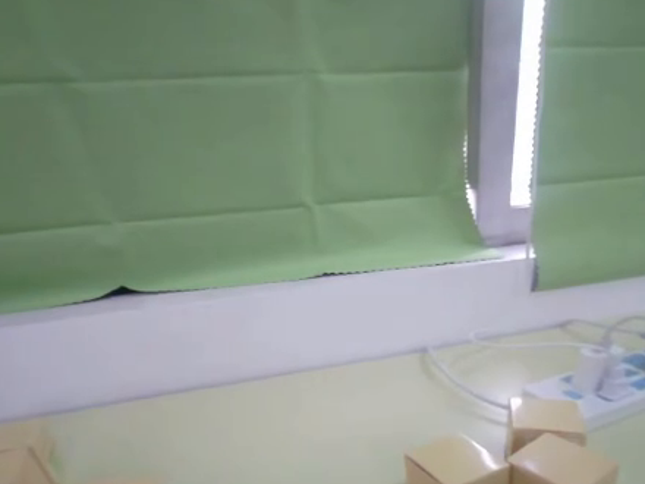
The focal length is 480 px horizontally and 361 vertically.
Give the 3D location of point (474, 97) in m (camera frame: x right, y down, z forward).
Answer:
(0.193, -0.231, 0.652)

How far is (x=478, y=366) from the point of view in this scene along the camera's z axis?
1.811 feet

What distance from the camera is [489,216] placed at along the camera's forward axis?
685 millimetres

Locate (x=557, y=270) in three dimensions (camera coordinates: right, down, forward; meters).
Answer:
(0.314, 0.053, 0.627)

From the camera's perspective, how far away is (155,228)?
616 mm

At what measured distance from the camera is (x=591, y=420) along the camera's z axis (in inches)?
15.49

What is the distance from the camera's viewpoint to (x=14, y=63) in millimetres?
538

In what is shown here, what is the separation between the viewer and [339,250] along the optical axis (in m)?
0.673

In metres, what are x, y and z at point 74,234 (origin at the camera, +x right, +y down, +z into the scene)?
(-0.297, -0.006, 0.599)

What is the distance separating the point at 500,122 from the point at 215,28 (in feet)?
1.180

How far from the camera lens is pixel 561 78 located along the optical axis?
1.968 ft

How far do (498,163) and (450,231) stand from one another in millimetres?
131

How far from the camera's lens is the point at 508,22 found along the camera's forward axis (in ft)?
2.042

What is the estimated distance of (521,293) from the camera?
626 millimetres
